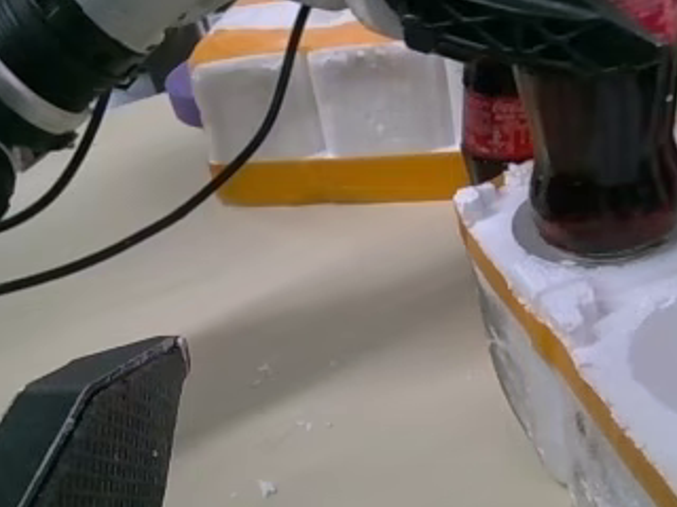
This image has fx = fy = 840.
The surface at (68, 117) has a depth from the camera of 362 mm.
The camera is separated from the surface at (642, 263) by 296 mm.
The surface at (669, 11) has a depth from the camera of 258 mm.
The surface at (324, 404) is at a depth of 411 mm.
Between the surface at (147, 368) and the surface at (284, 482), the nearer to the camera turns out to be the surface at (147, 368).
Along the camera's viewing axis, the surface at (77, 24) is 331 mm out.
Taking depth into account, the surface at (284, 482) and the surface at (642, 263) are 185 mm apart.
